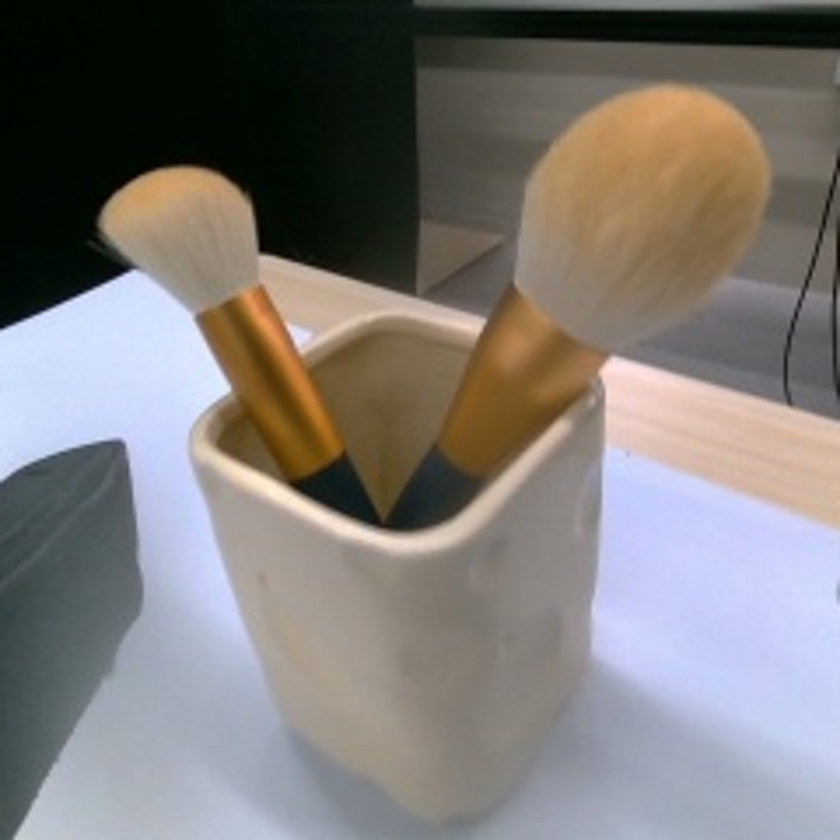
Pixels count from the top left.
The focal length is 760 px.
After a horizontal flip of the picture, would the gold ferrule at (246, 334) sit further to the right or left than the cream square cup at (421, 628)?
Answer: right
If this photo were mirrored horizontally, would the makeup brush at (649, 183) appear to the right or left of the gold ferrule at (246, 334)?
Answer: left
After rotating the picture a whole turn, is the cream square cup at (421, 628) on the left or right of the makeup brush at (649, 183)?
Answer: left
